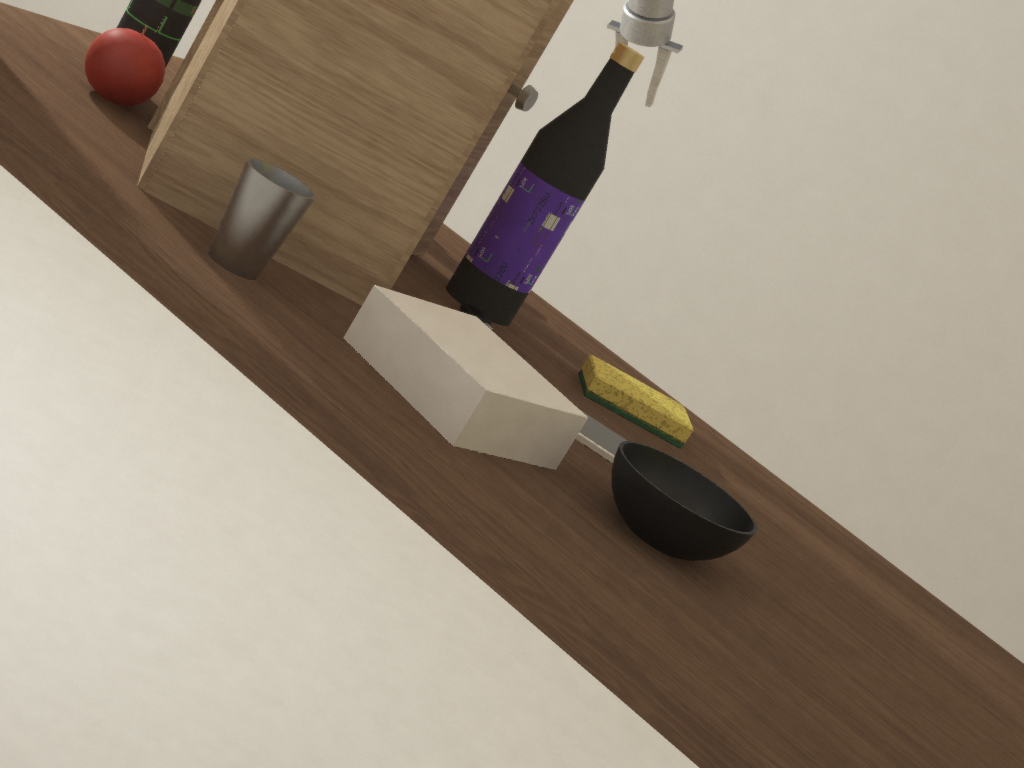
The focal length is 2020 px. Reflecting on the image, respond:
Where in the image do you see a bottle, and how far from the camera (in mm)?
[542, 198], 1992 mm

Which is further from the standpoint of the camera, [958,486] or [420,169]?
[958,486]

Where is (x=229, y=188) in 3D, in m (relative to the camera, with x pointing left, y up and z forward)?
(0.247, 0.171, 1.764)

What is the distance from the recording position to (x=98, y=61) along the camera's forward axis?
194.6 centimetres

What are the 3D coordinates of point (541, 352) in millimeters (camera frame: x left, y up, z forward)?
(-30, 32, 2030)

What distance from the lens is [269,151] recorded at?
175.7 cm

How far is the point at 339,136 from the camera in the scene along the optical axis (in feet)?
5.77

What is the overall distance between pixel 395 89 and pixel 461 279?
12.62 inches

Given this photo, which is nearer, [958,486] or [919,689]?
[919,689]

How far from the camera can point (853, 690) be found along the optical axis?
62.49 inches

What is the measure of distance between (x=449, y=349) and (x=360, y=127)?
10.03 inches

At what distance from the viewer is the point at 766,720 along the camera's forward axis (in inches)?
55.62

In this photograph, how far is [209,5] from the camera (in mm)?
5166

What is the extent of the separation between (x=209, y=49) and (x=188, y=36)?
3.54m

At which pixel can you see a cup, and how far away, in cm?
[259,218], 166.1 cm

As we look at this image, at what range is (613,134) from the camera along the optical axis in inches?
192.52

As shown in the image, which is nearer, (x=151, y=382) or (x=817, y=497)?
(x=151, y=382)

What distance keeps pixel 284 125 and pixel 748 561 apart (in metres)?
0.55

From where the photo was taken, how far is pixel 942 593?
4762 millimetres
